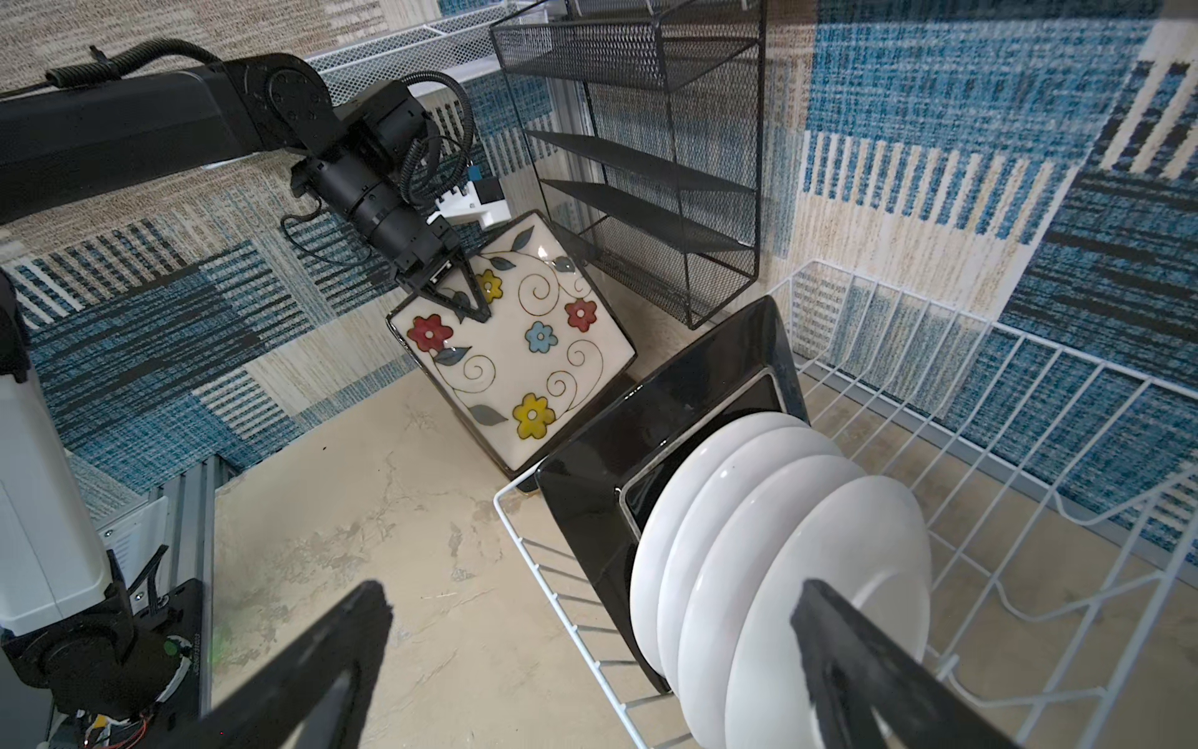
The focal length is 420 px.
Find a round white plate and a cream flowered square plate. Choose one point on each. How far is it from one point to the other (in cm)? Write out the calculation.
Round white plate: pixel (750, 539), depth ≈ 23.4 cm
Cream flowered square plate: pixel (521, 367), depth ≈ 49.0 cm
Offset across the image ≈ 19.2 cm
Depth offset = 49.0 - 23.4 = 25.6 cm
Distance = √(offset across the image² + depth offset²) = √(19.2² + 25.6²) = 32.0 cm
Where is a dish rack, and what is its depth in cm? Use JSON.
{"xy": [1017, 409], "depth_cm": 39.7}
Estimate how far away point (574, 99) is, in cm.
70.0
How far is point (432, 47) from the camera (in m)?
0.574
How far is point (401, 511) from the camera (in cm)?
51.3
